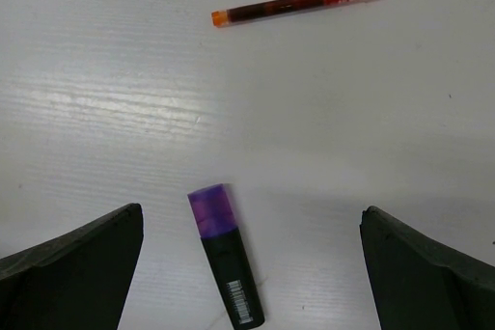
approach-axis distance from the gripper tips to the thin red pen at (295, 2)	16 centimetres
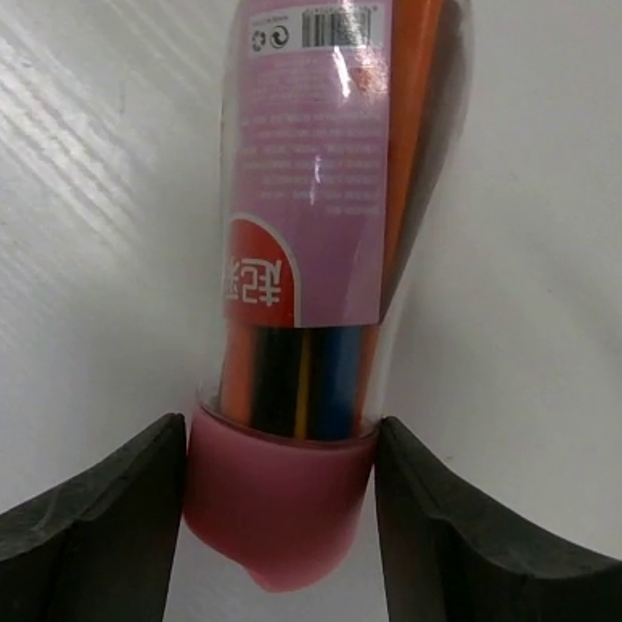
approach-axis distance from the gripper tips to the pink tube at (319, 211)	1 centimetre
